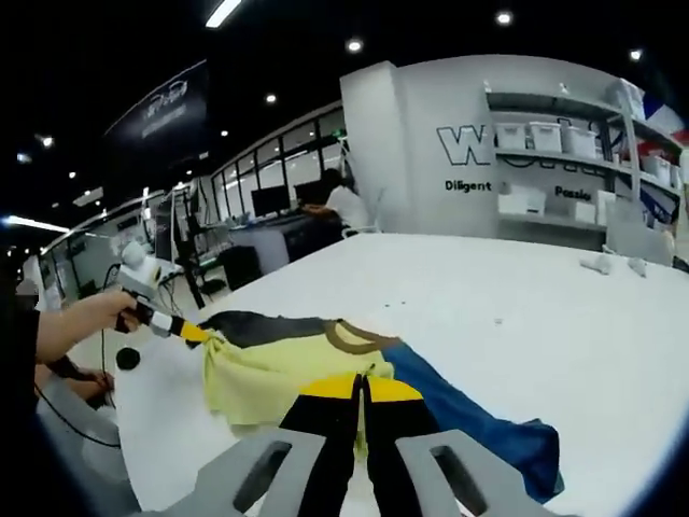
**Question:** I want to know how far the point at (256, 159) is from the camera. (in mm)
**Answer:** 4391 mm, roughly.

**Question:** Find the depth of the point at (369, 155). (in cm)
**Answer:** The depth is 235.7 cm.

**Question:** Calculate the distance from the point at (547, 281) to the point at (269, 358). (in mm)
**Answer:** The distance is about 651 mm.

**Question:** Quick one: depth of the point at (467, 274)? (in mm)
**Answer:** Estimated at 555 mm.

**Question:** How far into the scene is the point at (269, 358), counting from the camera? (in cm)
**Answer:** Around 34.1 cm.

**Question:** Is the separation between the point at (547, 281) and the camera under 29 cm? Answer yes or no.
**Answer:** no

